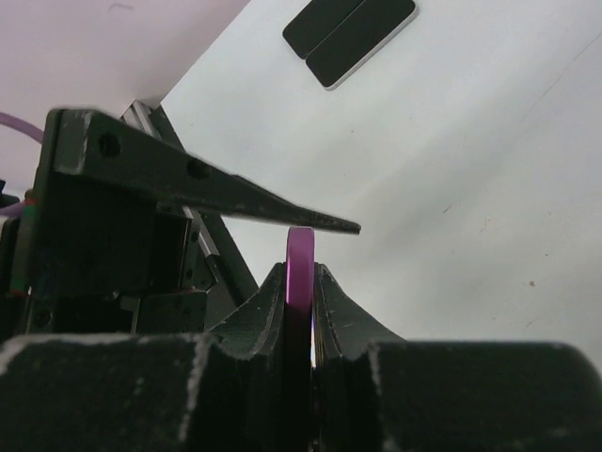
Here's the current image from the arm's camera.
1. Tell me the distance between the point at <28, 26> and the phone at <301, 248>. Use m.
0.65m
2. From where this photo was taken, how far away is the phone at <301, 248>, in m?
0.11m
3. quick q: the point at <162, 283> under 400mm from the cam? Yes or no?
Yes
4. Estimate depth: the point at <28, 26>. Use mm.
529mm
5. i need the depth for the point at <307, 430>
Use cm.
10cm
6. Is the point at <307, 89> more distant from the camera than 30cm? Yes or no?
Yes
